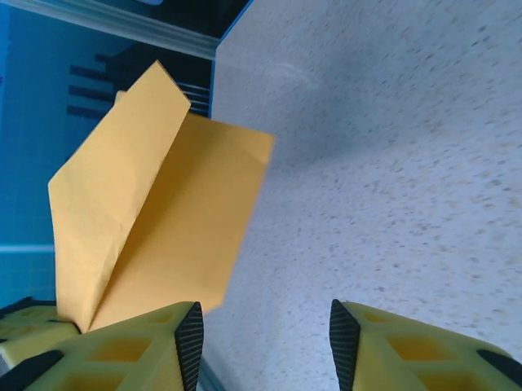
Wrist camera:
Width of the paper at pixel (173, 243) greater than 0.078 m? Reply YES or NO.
YES
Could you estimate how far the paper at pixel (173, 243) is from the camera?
17.5 cm
